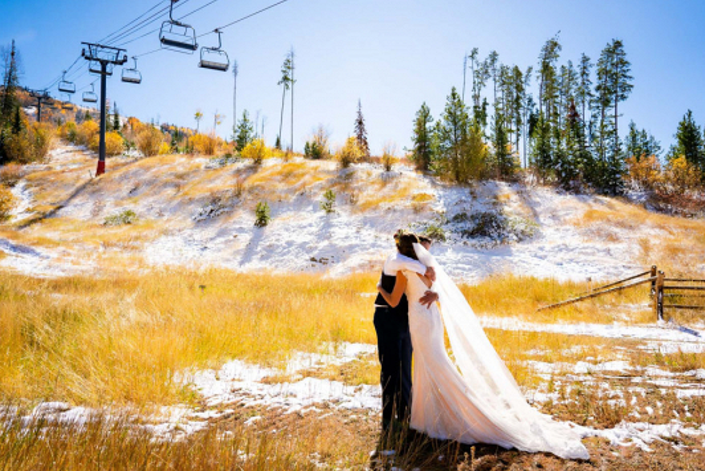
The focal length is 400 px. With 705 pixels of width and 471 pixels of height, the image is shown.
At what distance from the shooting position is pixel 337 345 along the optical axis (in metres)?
7.40

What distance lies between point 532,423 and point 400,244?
2.02 metres

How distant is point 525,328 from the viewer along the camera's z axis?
998 cm

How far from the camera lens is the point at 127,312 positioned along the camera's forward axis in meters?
7.30

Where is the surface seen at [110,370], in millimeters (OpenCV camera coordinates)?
(-2944, 1643, 4738)

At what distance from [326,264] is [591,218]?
1669 cm

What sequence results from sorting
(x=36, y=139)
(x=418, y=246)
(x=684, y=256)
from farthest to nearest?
(x=36, y=139), (x=684, y=256), (x=418, y=246)

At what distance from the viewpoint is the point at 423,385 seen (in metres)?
3.85

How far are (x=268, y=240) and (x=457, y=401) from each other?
69.4 ft

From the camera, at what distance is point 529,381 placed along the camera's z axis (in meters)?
5.51

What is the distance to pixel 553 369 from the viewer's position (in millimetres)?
6282

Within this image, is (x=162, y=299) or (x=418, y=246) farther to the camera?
(x=162, y=299)

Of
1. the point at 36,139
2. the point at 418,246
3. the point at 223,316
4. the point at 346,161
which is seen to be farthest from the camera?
the point at 36,139

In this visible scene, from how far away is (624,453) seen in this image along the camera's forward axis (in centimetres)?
362

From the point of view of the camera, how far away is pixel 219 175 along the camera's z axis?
1321 inches

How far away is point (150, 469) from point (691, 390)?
6188 mm

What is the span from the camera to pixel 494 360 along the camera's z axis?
3828mm

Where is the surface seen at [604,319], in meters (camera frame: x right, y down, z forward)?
(7.21, 2.39, 11.76)

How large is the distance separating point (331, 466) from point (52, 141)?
6029 centimetres

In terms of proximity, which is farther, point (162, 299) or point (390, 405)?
point (162, 299)

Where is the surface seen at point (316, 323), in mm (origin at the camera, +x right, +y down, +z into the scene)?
(-794, 1879, 8559)

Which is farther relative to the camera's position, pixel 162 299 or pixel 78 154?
pixel 78 154

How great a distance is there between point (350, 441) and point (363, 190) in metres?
26.3
